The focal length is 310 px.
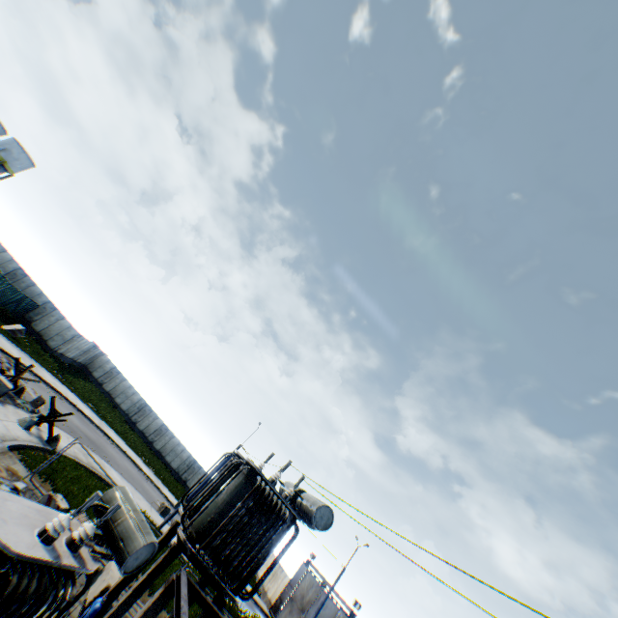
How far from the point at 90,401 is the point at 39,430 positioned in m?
18.7

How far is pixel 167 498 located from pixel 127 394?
745 inches

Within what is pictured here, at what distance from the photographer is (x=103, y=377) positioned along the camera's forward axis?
146 ft

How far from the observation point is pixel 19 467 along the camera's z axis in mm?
13133

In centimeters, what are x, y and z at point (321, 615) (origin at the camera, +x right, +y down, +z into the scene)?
(111, 2815, 2838)

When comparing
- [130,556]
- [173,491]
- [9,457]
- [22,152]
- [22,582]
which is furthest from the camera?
[22,152]

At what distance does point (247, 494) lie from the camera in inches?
383

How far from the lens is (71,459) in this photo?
18359 mm

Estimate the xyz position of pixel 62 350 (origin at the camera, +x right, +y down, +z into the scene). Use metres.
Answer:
(-27.90, 4.64, 34.94)

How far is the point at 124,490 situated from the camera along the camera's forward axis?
7.83 m

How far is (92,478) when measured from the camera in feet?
59.7

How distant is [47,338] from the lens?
3325cm

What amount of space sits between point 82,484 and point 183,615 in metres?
14.4

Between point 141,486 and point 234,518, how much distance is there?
23.5 metres

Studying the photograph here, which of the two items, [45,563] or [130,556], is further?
[130,556]

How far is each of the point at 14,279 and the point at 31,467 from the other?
2961 cm

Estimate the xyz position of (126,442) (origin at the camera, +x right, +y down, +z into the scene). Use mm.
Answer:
(-20304, 14919, 34469)

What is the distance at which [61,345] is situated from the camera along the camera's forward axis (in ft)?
110

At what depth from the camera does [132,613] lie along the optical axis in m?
12.4

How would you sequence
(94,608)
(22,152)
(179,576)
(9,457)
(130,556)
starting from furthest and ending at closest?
(22,152) > (9,457) > (94,608) > (179,576) > (130,556)

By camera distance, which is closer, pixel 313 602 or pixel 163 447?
pixel 313 602

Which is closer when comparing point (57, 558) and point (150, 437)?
point (57, 558)

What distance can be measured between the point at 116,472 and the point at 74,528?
2086 centimetres
